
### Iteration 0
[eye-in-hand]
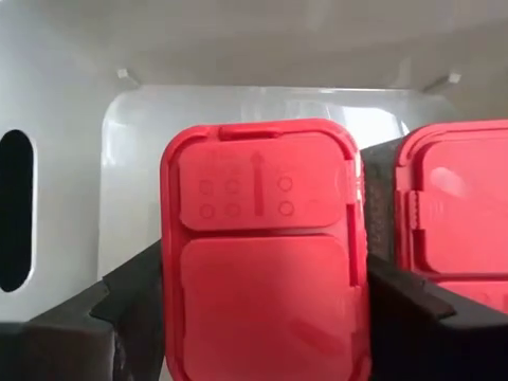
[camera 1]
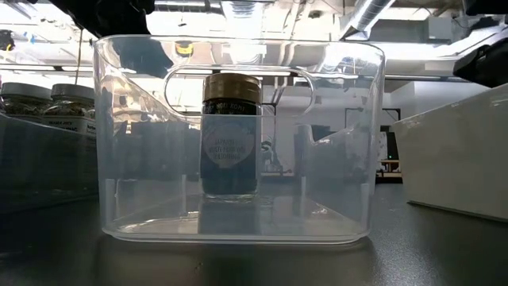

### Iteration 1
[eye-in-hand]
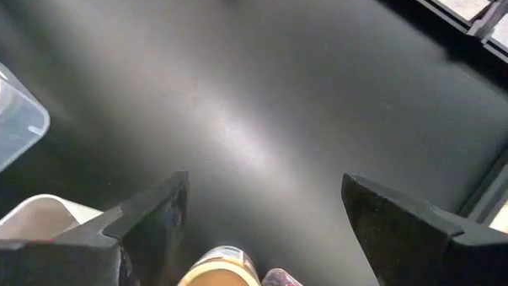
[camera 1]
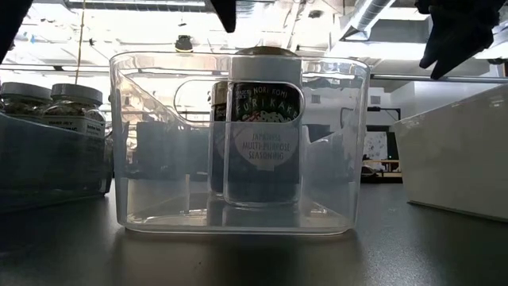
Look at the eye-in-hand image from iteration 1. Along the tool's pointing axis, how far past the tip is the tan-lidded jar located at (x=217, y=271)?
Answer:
33 mm.
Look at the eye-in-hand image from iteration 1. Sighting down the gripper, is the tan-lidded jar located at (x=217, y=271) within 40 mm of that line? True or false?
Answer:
False.
